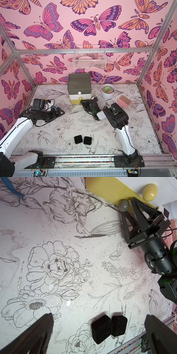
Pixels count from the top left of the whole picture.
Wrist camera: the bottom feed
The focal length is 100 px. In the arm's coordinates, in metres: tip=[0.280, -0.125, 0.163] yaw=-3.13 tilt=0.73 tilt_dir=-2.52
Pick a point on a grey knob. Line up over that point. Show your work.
Grey knob: at (124, 205)
Where the gripper would land: (58, 283)
Error right in the picture ≈ 0.151 m
Error up in the picture ≈ 0.176 m
Picture right, in the arm's axes = (cos(yaw), sin(yaw)) = (cos(-3.13), sin(-3.13)) = (-1.000, -0.012)
Picture up, in the arm's axes = (-sin(yaw), cos(yaw)) = (0.012, -1.000)
Move = error right * picture right + error up * picture up = 0.151 * (-1.000, -0.012) + 0.176 * (0.012, -1.000) = (-0.149, -0.178) m
Goal = tip + move = (0.280, -0.125) + (-0.149, -0.178) = (0.131, -0.303) m
Length of the move = sqrt((-0.149)^2 + (-0.178)^2) = 0.232 m
Lined up before the move (within 0.02 m)? 0.232 >= 0.02, so no
